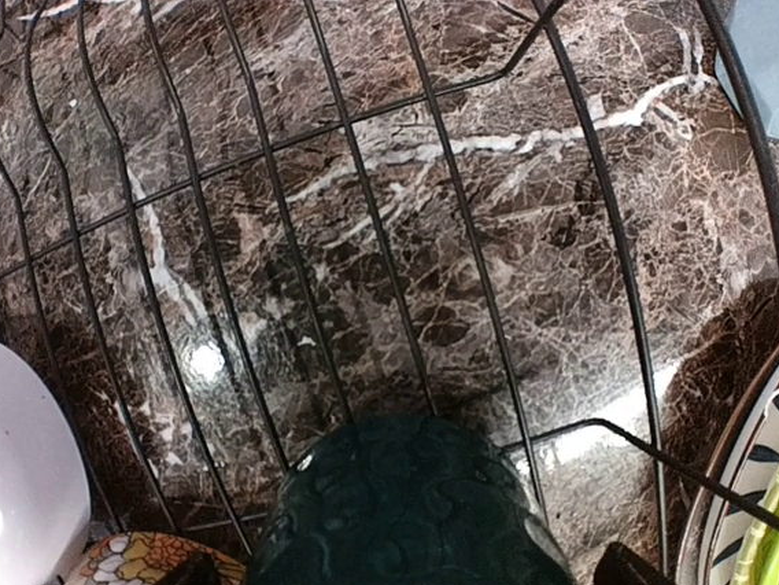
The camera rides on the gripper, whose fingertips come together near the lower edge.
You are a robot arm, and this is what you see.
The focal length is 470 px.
Should the TCP slide left or right to align with the white bowl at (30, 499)?
=> Left.
Along the tool's pointing axis, how far past the tip is the white bowl (cm)?
=> 2.0 cm.
